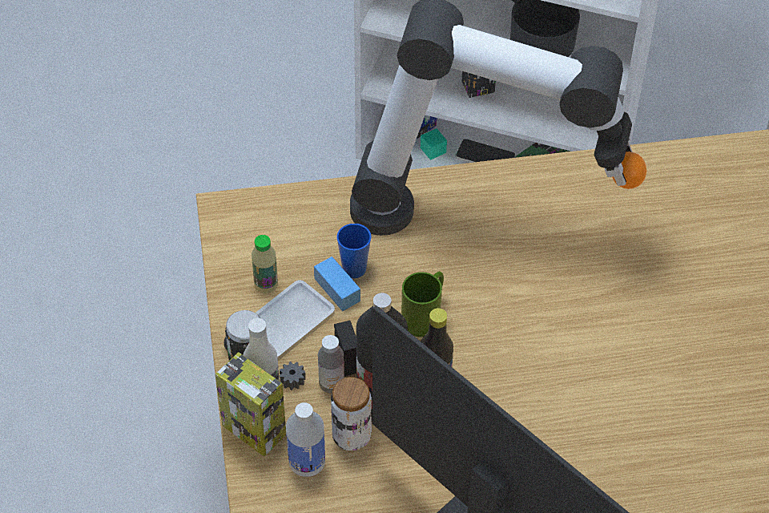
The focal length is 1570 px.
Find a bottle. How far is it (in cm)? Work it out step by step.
Pixel: (305, 441)
Edge pixels: (287, 440), (324, 438)
Apparent size = sqrt((324 - 287)**2 + (440 - 438)**2) = 37 px
Physical size ~ 6.3 cm
Distance = focal length * physical size / apparent size = 1570 * 6.3 / 37 = 267.3 cm
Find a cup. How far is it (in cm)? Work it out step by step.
Pixel: (354, 248)
Edge pixels: (353, 224), (353, 277)
Apparent size = 277 - 224 = 53 px
Physical size ~ 10.5 cm
Distance = focal length * physical size / apparent size = 1570 * 10.5 / 53 = 311.0 cm
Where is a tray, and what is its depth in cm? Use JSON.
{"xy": [294, 316], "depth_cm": 296.4}
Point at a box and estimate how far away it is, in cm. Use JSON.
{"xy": [347, 345], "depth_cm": 282.5}
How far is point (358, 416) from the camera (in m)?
2.696
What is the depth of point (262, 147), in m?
4.428
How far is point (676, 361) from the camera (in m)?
2.910
